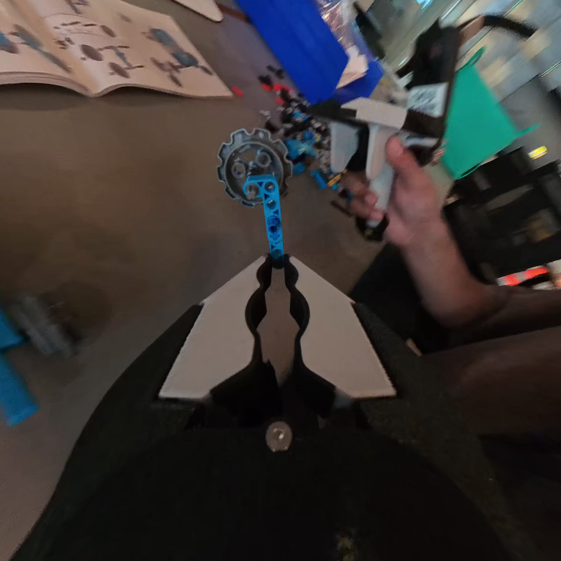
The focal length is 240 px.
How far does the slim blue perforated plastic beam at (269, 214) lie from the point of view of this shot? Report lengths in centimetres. 12.5 centimetres
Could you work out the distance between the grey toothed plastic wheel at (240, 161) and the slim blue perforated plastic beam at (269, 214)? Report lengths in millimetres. 29 millimetres
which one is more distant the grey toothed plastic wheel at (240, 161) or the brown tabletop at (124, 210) the brown tabletop
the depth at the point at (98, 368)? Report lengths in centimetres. 14.4 centimetres
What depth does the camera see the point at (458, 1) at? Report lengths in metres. 4.284 metres
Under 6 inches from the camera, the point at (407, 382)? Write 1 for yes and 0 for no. 1
